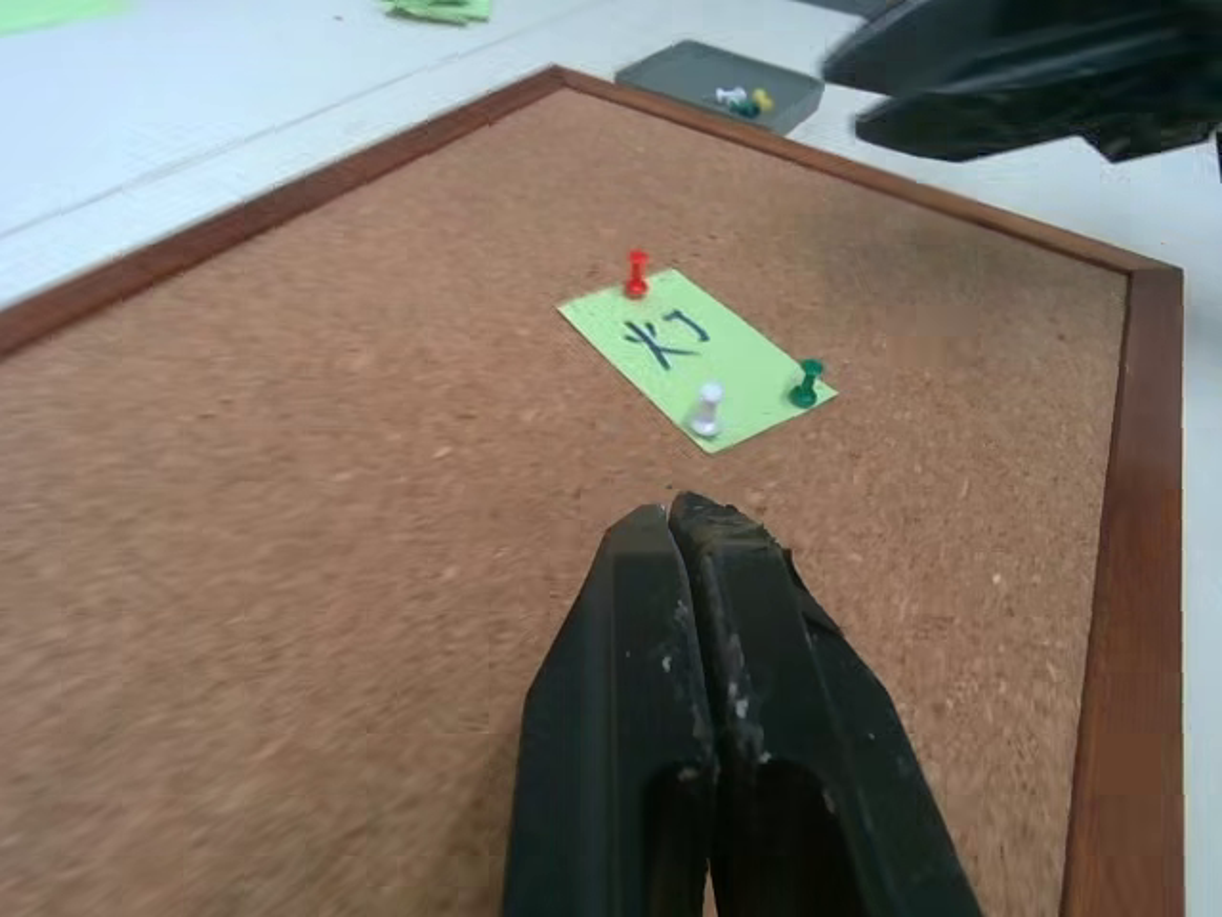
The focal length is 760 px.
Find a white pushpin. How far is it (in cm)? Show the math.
Position in the image: (707, 425)
Edges: (703, 436), (709, 383)
Apparent span = sqrt((709 - 703)^2 + (436 - 383)^2) = 53 px
True span: about 1.4 cm
Distance from the camera = focal length * true span / apparent span = 760 * 1.4 / 53 = 20.1 cm
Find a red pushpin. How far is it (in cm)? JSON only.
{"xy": [638, 258], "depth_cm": 23.5}
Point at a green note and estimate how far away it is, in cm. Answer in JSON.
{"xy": [673, 339], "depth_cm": 22.8}
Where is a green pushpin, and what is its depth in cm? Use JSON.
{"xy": [804, 396], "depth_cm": 21.0}
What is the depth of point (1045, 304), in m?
0.268
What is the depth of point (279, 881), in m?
0.116
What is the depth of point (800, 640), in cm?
6.7
